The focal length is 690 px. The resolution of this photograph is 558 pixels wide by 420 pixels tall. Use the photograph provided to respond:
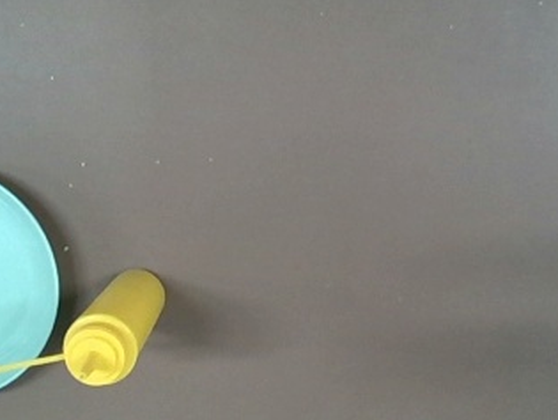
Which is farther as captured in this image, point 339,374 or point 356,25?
point 339,374

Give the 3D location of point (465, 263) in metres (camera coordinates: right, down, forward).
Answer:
(0.155, 0.044, 0.570)

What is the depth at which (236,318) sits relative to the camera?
1.890ft

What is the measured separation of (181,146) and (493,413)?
0.35 metres

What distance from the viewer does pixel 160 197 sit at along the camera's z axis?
0.56m

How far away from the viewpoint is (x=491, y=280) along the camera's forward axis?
1.878 feet

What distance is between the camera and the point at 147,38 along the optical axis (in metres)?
0.54

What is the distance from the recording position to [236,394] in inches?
23.07

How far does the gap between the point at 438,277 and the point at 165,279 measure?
227 mm

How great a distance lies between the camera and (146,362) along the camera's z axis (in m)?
0.58

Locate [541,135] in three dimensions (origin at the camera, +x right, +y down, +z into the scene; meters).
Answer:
(0.213, -0.060, 0.557)

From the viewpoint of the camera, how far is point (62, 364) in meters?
0.58

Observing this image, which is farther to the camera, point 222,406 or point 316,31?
point 222,406

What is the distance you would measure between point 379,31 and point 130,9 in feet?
0.65

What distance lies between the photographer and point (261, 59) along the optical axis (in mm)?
547

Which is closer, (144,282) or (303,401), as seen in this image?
(144,282)

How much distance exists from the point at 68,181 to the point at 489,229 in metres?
0.35

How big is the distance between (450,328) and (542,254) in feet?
0.32

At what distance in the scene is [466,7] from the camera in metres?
0.54

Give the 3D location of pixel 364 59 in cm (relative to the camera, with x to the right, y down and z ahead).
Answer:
(6.7, -11.9, 54.7)

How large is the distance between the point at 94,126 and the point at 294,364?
10.14 inches
